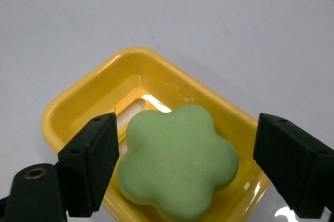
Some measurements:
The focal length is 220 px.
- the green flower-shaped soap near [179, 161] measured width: 2.3 in
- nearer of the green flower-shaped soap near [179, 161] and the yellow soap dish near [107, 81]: the green flower-shaped soap
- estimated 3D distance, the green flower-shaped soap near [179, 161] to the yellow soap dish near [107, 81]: 3.3 in
